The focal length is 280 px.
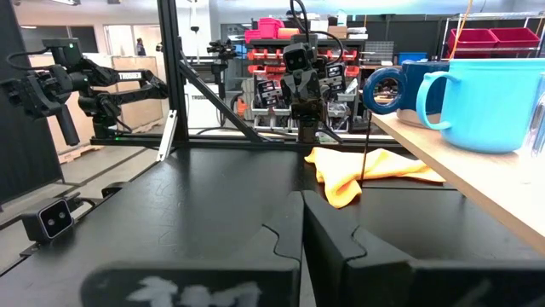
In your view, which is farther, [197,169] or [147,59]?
[147,59]

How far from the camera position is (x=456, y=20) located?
3.441m

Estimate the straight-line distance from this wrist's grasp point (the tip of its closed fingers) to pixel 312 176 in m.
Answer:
0.490

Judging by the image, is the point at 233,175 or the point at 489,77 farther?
the point at 233,175

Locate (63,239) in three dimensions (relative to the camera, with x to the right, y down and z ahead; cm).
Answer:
(-29.9, 12.1, 38.7)

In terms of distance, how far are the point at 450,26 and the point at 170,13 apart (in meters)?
3.932

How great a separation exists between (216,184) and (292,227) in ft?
1.648

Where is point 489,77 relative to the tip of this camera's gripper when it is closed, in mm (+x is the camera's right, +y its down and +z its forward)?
(197, -93, 154)

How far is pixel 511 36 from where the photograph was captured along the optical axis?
108.16 inches

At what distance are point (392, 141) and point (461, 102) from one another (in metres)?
0.499

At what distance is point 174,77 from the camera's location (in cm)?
73.3

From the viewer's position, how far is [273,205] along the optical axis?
483mm

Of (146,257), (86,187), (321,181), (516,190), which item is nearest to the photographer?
(516,190)

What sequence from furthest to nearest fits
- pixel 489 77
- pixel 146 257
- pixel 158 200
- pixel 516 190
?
pixel 158 200 > pixel 146 257 > pixel 489 77 > pixel 516 190

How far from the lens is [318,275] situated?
0.078m

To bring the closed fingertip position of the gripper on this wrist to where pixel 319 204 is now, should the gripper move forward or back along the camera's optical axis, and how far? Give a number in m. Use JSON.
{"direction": "back", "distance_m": 0.021}

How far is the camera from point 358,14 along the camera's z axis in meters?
3.514

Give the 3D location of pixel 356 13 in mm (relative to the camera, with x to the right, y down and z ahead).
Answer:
(1055, -1801, 3506)

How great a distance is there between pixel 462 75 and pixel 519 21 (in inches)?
181.77

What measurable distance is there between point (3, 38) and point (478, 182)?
2.758 m

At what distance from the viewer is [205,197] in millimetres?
507

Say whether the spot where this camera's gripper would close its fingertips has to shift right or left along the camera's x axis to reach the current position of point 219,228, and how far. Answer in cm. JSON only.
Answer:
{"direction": "left", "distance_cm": 9.3}

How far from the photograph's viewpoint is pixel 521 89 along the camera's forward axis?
0.855ft

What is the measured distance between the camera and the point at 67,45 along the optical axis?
25.75 inches

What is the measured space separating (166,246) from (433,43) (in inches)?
163.08

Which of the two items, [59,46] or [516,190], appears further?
[59,46]

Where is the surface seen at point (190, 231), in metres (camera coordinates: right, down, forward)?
(-0.124, 0.115, 0.407)
